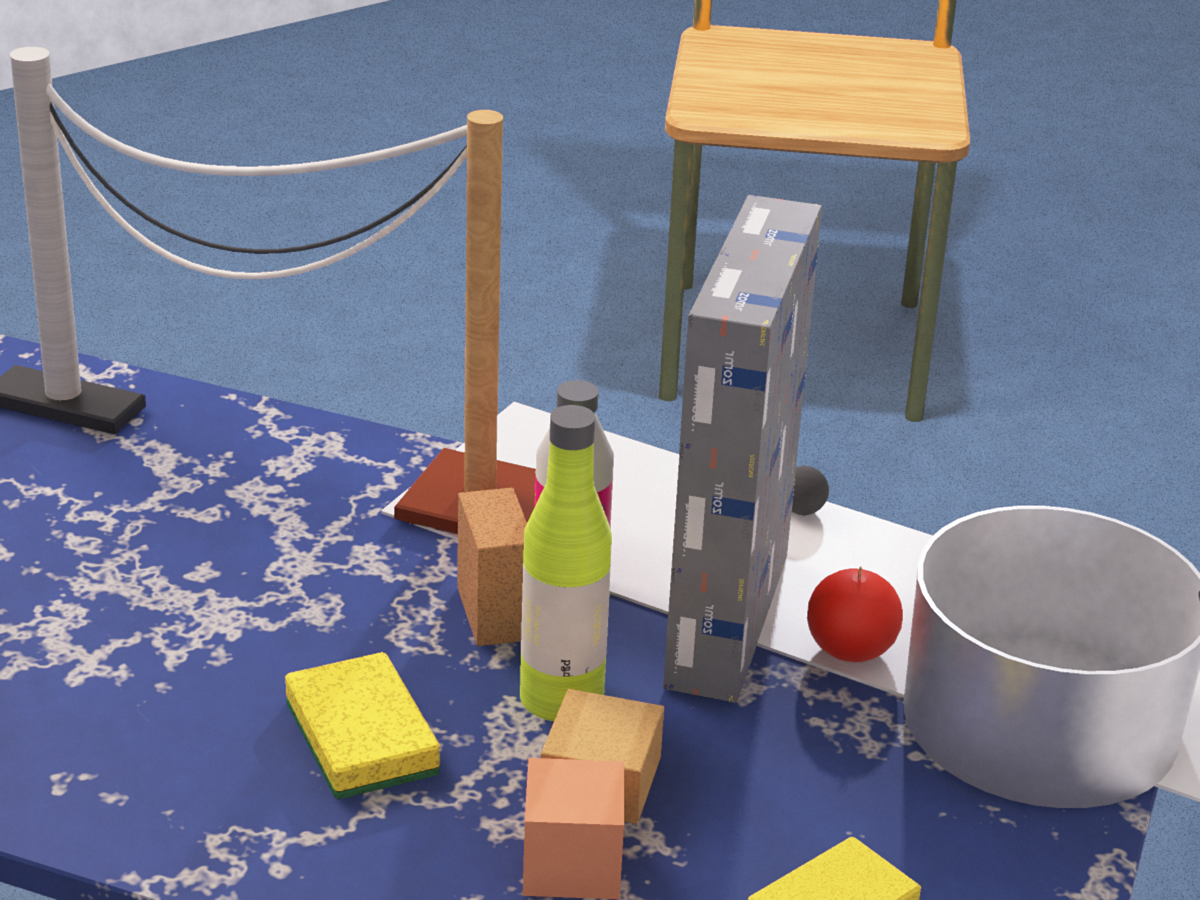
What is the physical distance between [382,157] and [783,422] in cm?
36.3

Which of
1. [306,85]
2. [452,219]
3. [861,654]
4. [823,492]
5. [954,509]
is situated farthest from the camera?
[306,85]

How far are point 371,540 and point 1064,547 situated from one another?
532 millimetres

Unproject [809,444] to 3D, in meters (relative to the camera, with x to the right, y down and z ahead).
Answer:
(0.315, -0.008, 3.334)

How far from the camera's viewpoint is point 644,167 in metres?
4.173

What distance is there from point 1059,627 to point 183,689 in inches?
25.23

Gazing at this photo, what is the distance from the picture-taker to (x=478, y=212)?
163.7cm

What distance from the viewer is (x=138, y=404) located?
1.879 meters

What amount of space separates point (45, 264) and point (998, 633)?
0.815 m

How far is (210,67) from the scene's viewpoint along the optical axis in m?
4.510

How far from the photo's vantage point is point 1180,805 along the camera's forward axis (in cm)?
265.3

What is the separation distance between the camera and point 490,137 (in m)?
1.606

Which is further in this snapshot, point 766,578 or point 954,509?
point 954,509

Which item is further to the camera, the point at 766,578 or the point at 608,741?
the point at 766,578

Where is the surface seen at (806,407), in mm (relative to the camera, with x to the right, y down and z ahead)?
(319, -66, 3428)

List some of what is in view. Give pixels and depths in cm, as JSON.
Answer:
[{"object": "pot", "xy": [1061, 619], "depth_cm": 164.2}, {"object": "sponge", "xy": [362, 725], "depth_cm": 150.3}]

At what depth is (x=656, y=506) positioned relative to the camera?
5.884ft

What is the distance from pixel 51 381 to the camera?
1.862m
